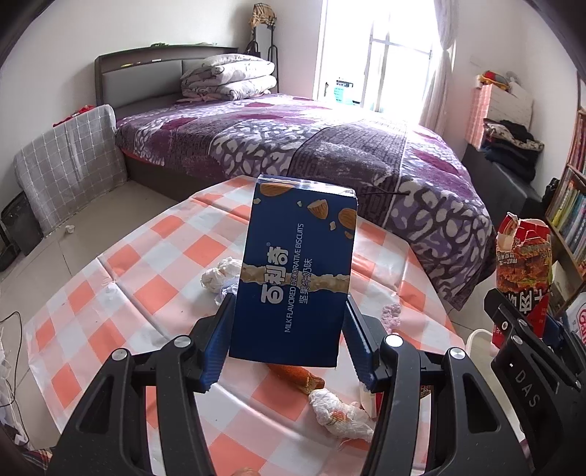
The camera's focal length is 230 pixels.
**Question:** Could a parallel gripper set to 0.1 metres close around the blue biscuit box at 293,283? Return a boolean.
**Answer:** True

**Question:** What's the depth to the blue biscuit box at 293,283?
**Answer:** 0.106 metres or so.

